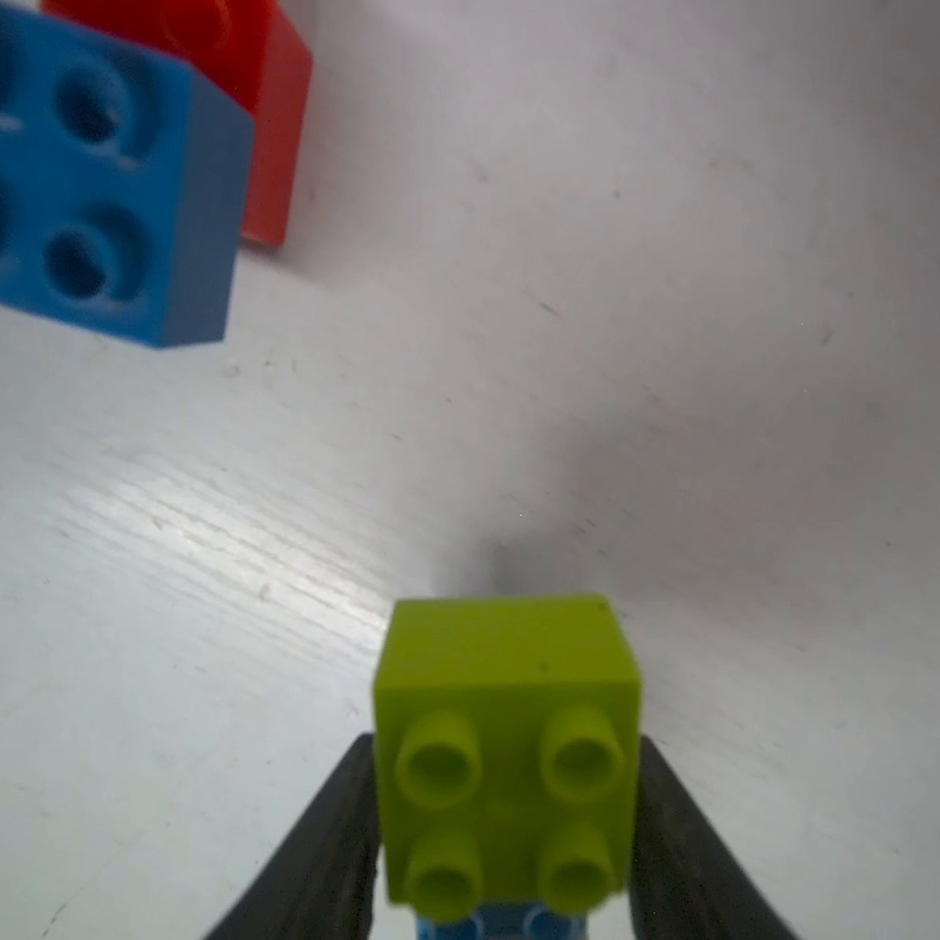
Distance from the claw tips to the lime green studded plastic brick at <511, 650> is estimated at 36 mm.
